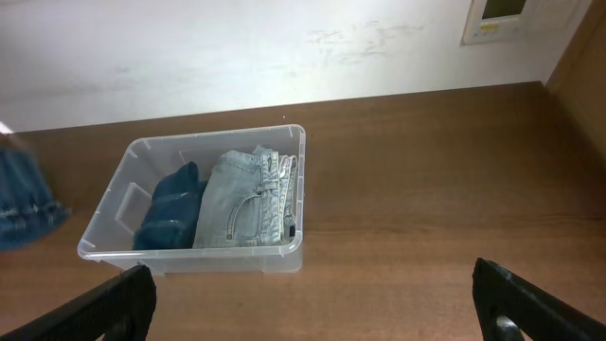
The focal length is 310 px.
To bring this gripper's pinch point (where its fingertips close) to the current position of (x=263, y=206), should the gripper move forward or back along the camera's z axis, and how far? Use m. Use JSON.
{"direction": "forward", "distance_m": 0.469}

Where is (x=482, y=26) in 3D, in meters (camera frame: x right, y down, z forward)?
(0.416, -0.325, 0.694)

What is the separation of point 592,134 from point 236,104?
87.1 centimetres

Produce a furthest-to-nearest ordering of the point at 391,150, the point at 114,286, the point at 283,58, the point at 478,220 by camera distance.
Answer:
the point at 283,58, the point at 391,150, the point at 478,220, the point at 114,286

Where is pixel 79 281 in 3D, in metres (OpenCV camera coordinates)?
(-0.457, 0.232, 0.629)

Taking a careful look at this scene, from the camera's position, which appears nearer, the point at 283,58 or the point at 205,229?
the point at 205,229

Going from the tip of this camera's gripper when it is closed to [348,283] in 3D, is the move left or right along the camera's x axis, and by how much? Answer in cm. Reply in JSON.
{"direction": "right", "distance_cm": 8.7}

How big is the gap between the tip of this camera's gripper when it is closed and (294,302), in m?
0.49

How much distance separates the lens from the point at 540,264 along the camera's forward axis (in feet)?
1.72

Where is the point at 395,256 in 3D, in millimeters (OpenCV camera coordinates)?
(176, 160, 568)

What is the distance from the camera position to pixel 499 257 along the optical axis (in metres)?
0.54

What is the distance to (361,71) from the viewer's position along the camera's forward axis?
0.80m

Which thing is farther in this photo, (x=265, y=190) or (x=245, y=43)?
(x=245, y=43)

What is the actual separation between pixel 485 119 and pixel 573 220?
0.29 metres

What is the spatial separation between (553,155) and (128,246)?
90.8 centimetres

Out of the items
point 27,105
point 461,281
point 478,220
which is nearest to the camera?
point 461,281

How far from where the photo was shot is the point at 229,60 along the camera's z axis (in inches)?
31.10

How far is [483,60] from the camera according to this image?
0.77m

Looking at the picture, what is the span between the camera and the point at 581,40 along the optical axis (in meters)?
0.70

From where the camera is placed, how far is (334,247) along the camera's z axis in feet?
1.95

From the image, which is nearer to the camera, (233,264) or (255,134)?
(233,264)

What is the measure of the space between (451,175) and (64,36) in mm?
973

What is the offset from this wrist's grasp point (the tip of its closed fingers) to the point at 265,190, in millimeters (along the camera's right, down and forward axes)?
(-65, 6, 490)

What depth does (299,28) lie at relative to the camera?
0.72 meters

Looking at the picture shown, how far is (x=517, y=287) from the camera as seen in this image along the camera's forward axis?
0.231 ft

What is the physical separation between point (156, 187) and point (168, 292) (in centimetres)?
22.9

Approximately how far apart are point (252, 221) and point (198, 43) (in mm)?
484
